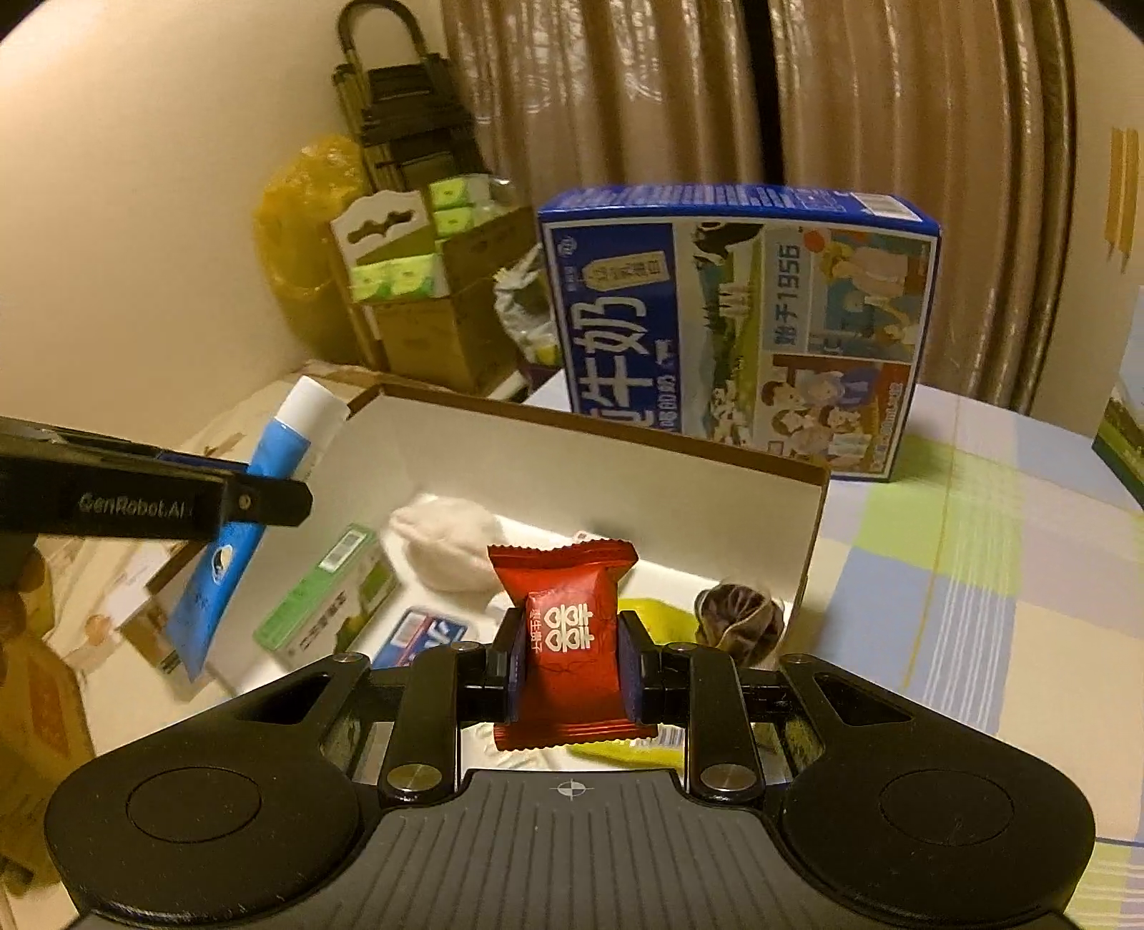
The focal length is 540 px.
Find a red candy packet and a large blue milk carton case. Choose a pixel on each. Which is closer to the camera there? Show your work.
Red candy packet: pixel (562, 589), depth ~ 14.0 cm
Large blue milk carton case: pixel (741, 315), depth ~ 34.8 cm
Compare the depths: 14.0 < 34.8
Answer: red candy packet
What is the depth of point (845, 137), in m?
1.006
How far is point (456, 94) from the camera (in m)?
1.543
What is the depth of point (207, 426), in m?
1.366
